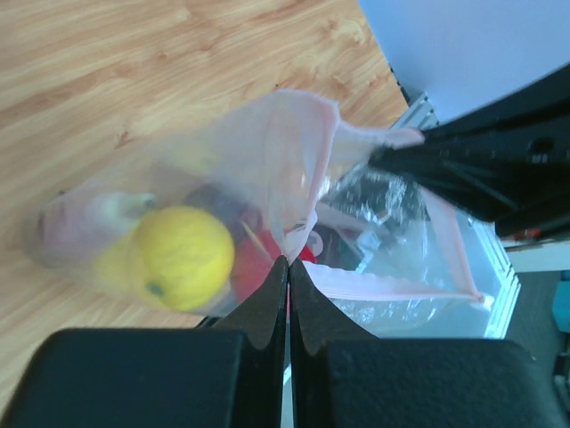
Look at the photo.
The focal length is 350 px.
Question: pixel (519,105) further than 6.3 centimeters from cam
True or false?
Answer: True

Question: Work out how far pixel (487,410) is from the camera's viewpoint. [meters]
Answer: 0.03 meters

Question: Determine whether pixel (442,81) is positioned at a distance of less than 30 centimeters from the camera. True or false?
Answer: False

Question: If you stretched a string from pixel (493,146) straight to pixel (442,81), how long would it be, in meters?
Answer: 0.63 meters

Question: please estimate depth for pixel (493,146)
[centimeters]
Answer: 16 centimeters

